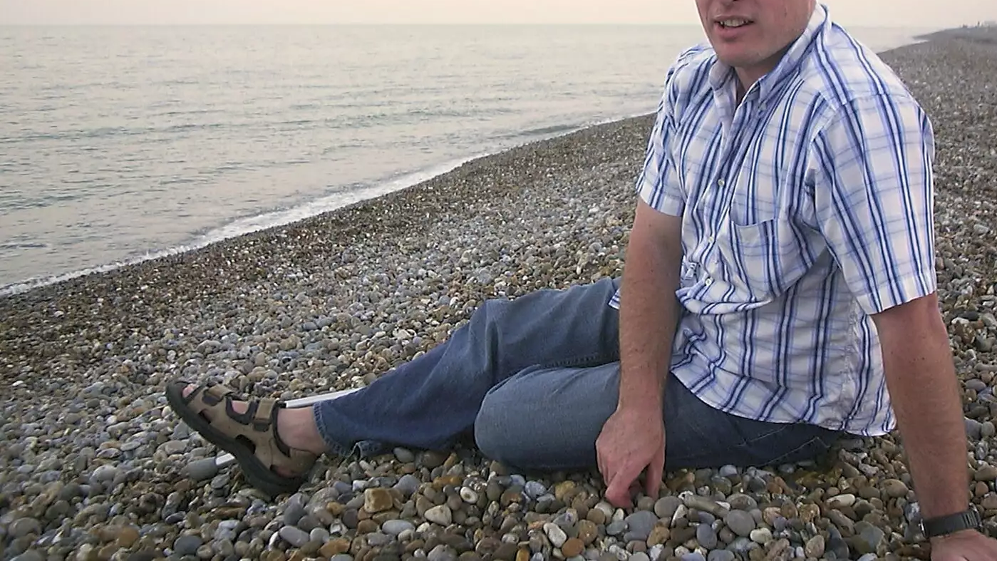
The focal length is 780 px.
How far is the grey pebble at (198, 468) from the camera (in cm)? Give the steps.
Edge pixels: (183, 474), (217, 464)
True span ≈ 15.1 cm
Span in the image = √((217 − 183)² + (474 − 464)²) = 35 px
Distance from the camera = focal length × true span ÷ span in the image = 780 × 15.1 ÷ 35 = 336.5 cm
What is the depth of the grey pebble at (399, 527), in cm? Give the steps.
Edge pixels: (381, 527), (414, 527)
True span ≈ 10.9 cm
Span in the image = 414 − 381 = 33 px
Distance from the camera = focal length × true span ÷ span in the image = 780 × 10.9 ÷ 33 = 257.6 cm
